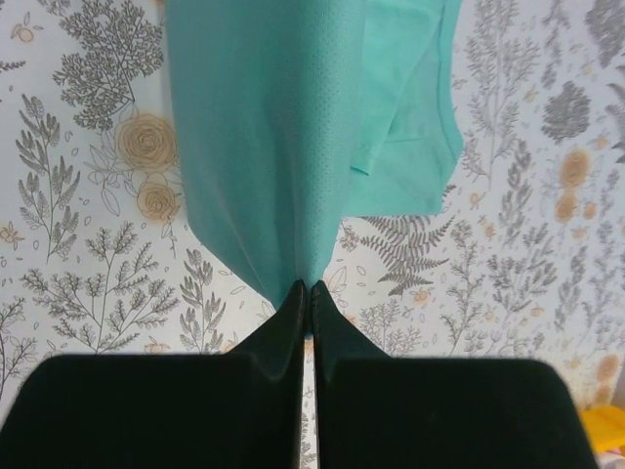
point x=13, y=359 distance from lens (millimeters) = 276
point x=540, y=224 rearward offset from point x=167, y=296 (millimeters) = 104
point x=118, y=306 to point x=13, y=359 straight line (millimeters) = 80
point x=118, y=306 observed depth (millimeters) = 290
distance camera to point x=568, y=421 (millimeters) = 30
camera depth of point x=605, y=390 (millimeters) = 517
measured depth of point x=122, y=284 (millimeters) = 287
